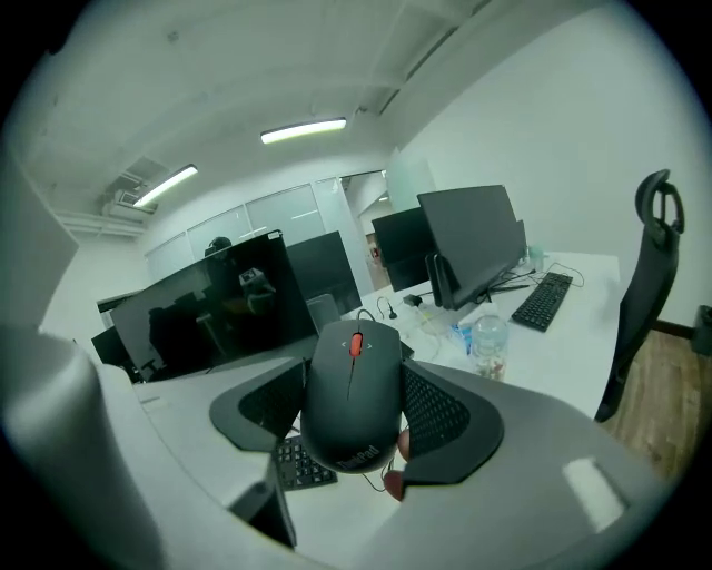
Distance from the spot at (383, 140) to the computer mouse at (354, 390)? Tell me briefly.
Answer: Roughly 386 cm.
I want to know how far the spot at (376, 160) is from the camera. Tell me briefly.
Answer: Somewhere near 276 cm.
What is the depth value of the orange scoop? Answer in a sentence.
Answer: There isn't an orange scoop in this view.
Guess how far the spot at (427, 301) is from the lens. Answer in a sentence.
Answer: Its depth is about 77 cm.
